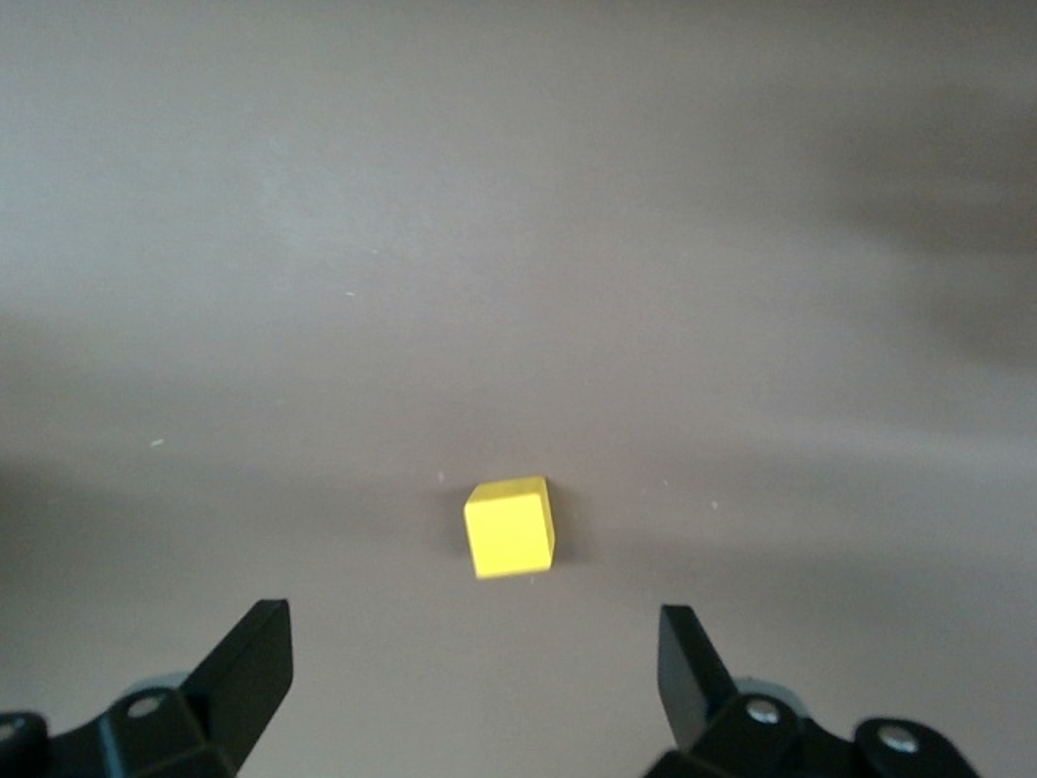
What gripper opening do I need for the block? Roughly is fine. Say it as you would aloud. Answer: six centimetres
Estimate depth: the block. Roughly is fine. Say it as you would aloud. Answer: forty centimetres
